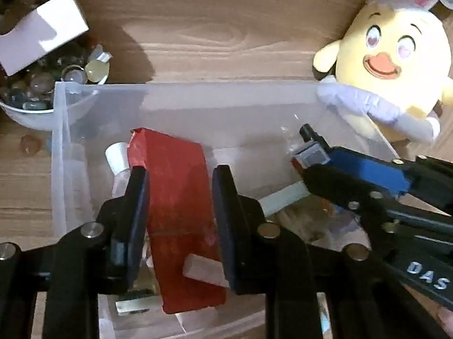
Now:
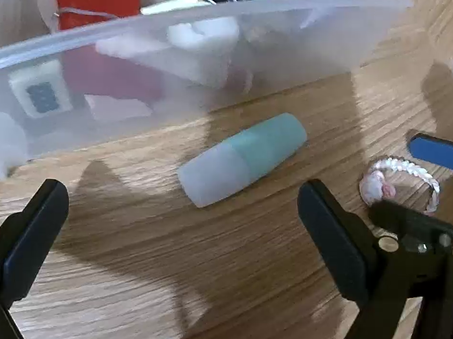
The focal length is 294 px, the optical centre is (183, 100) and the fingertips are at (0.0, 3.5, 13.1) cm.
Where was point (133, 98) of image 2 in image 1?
[207, 306]
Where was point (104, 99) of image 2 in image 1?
[187, 312]
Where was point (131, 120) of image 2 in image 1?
[203, 320]
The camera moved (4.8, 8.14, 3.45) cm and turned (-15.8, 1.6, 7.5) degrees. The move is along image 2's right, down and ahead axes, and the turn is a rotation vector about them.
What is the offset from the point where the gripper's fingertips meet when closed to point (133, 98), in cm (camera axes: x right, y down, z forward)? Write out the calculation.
Match in image 1: (207, 306)
Lens distortion: too large to triangulate
Depth by eye ≈ 12.1 cm
Right of the camera = (x − centre x) × depth / focal length = (133 − 183) × 12.1 / 294 = -2.1 cm
Down from the camera = (y − centre y) × depth / focal length = (98 − 100) × 12.1 / 294 = -0.1 cm
Offset = (right, down, depth) − fingertips = (-2.1, -0.1, 12.1) − (0.0, 3.5, 13.1) = (-2.1, -3.6, -1.0) cm
If I closed now, would that point be between the fingertips? no
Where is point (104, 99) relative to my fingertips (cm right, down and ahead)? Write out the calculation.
Match in image 1: (187, 312)
Lens distortion: too large to triangulate
Depth by eye ≈ 11.2 cm
Right of the camera = (x − centre x) × depth / focal length = (104 − 183) × 11.2 / 294 = -3.0 cm
Down from the camera = (y − centre y) × depth / focal length = (99 − 100) × 11.2 / 294 = 0.0 cm
Offset = (right, down, depth) − fingertips = (-3.0, 0.0, 11.2) − (0.0, 3.5, 13.1) = (-3.0, -3.5, -1.9) cm
If I closed now, would that point be between the fingertips? no
